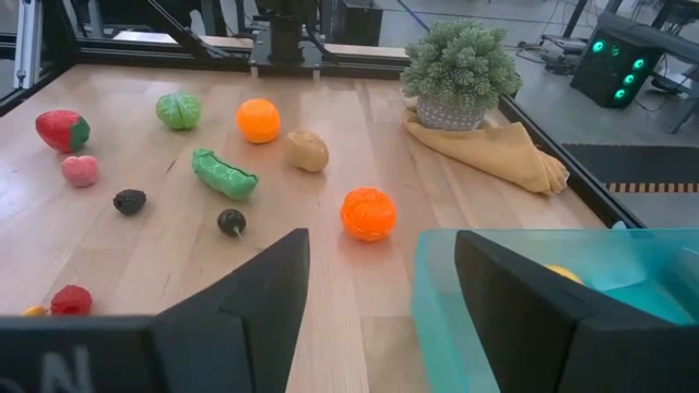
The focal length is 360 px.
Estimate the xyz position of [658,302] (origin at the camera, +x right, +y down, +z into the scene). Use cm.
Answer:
(27.3, 9.7, 30.9)

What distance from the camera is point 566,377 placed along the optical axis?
2.43 inches

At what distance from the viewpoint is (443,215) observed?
37.9 centimetres

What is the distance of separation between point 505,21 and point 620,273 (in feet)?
15.078

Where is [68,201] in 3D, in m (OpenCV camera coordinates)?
(-0.273, 0.008, 0.342)

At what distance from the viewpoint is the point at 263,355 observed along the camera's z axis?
0.069 m

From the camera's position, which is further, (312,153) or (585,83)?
(585,83)

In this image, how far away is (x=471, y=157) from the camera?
45.2 centimetres

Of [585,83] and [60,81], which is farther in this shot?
[585,83]

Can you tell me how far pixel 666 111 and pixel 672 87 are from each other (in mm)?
216

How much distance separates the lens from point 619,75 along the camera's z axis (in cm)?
273.8

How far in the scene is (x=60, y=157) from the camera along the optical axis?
1.288 ft

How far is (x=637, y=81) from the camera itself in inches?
108.11

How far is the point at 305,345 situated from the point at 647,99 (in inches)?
158.33

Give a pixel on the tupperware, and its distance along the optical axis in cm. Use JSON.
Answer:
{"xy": [437, 311], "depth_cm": 22.0}

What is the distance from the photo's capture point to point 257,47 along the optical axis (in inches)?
25.38

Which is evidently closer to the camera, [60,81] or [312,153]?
[312,153]

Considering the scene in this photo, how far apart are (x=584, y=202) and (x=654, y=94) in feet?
12.538
